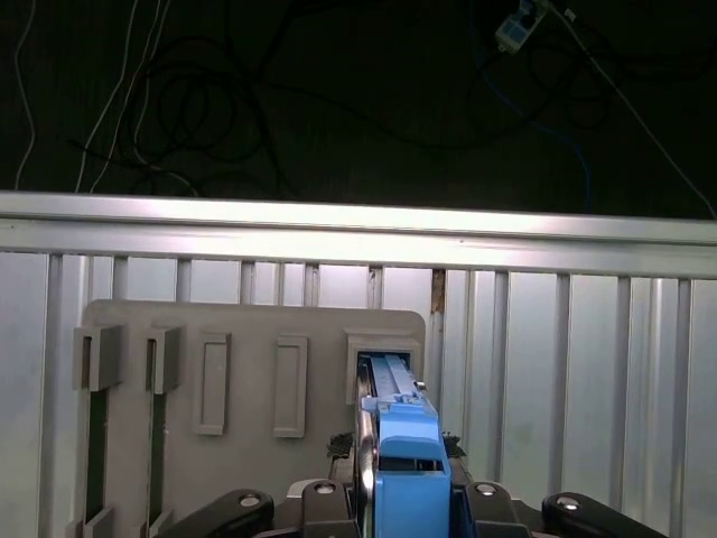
**Question:** How far is the spot at pixel <454, 135> from the spot at pixel <328, 86>, in cm?
**Answer:** ~33.7 centimeters.

**Question:** Give me the range from the camera to the spot at pixel <52, 304>. (in cm)
**Answer:** ~27.1 centimeters.

**Question:** Tell me how far into the scene the spot at pixel <454, 135> sits, measured from the camera. (in cm)
**Answer:** ~111.5 centimeters.

**Question:** Please report the distance between the lens and the spot at pixel <232, 112>. (in cm)
**Answer:** ~110.2 centimeters.

**Question:** Using depth, how far is the spot at pixel <52, 304> from the spot at pixel <450, 489>, in cm?
**Answer:** ~26.5 centimeters.

**Question:** Distance from camera: which is greater, the spot at pixel <441, 484> or the spot at pixel <328, 86>?
**Answer:** The spot at pixel <328, 86>.

